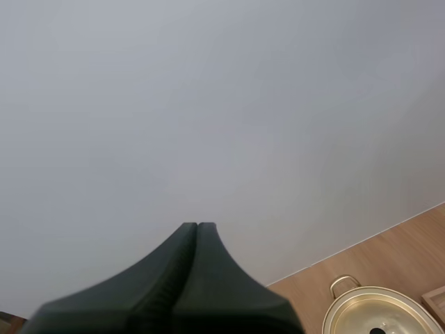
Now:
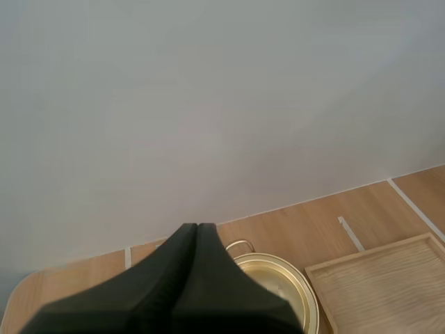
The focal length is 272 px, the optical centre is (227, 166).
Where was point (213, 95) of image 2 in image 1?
[280, 160]
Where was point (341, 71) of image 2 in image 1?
[390, 103]
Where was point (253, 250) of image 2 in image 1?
[359, 284]
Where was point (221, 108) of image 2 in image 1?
[290, 167]
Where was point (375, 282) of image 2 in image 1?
out of view
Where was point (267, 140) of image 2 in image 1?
[340, 180]
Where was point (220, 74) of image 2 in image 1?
[282, 143]
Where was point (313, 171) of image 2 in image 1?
[399, 192]
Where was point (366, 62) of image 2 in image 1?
[413, 87]
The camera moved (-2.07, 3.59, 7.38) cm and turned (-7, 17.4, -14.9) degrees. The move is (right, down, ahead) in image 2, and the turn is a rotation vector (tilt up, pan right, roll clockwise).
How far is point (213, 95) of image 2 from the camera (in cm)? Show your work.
In image 1: (280, 160)
Lens distortion: small
With the camera's turn undone = (280, 160) rotated by (7, -17.4, 14.9) degrees = (202, 130)
Shift in y = 130 - 95 = 35 px
Pixels from centre = 130 - 166 = -36 px
Depth = (focal length * move down - pixels from centre * move ahead) / shift = (272 * 3.59 - (-36) * 7.38) / 35 = (976.48 - (-265.68)) / 35 = 1242.16 / 35 = 35.5 cm
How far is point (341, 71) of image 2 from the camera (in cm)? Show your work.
In image 1: (390, 103)
Lens distortion: small
With the camera's turn undone = (390, 103) rotated by (7, -17.4, 14.9) degrees = (309, 108)
Shift in y = 108 - 71 = 37 px
Pixels from centre = 108 - 166 = -58 px
Depth = (focal length * move down - pixels from centre * move ahead) / shift = (272 * 3.59 - (-58) * 7.38) / 37 = (976.48 - (-428.04)) / 37 = 1404.52 / 37 = 38.0 cm
